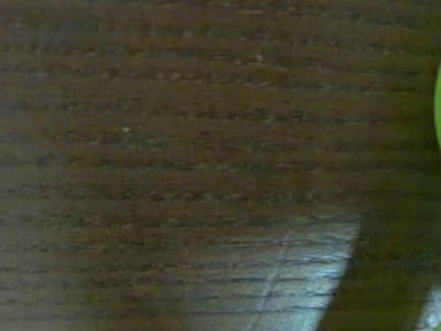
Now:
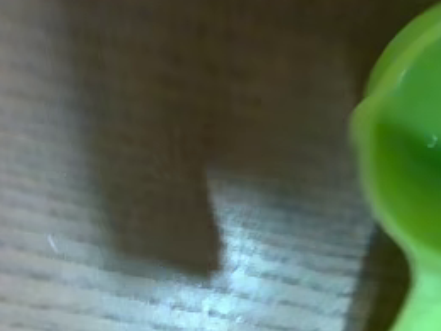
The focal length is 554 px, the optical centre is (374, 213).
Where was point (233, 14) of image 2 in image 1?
[192, 310]
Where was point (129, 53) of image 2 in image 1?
out of view
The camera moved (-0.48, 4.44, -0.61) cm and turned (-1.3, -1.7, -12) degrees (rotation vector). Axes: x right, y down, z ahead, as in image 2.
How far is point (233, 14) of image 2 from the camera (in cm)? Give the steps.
In image 1: (192, 310)
Lens distortion: small
With the camera's turn undone = (192, 310) rotated by (1.3, 1.7, 12) degrees = (196, 259)
Parallax in y = 259 - 14 = 245 px
Pixels from centre = 259 - 213 = 46 px
Depth = (focal length · move down - pixels from centre · move ahead) / parallax = (554 · 4.44 - 46 · (-0.61)) / 245 = (2459.76 - (-28.06)) / 245 = 2487.82 / 245 = 10.2 cm
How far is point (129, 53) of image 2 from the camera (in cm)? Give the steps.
In image 1: out of view, so can't triangulate
Depth ≈ 10.1 cm
